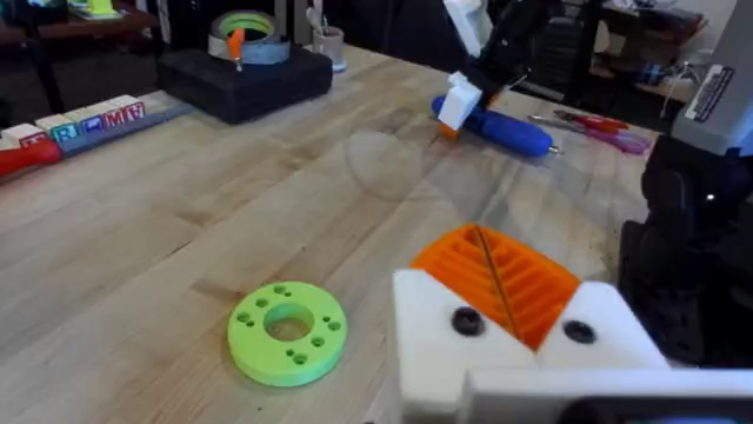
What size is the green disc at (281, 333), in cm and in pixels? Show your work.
True size ≈ 8.6 cm
Endpoints: (228, 333), (346, 333)
Apparent size = 346 − 228 = 118 px
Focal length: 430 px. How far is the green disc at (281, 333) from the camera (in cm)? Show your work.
Distance from the camera = focal length × true size ÷ apparent size = 430 × 8.6 ÷ 118 = 31.3 cm
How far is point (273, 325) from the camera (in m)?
0.341
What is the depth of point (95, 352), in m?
0.308
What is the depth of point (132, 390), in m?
0.289
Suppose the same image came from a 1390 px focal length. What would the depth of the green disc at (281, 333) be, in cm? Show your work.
Distance from the camera = focal length × true size ÷ apparent size = 1390 × 8.6 ÷ 118 = 101.3 cm
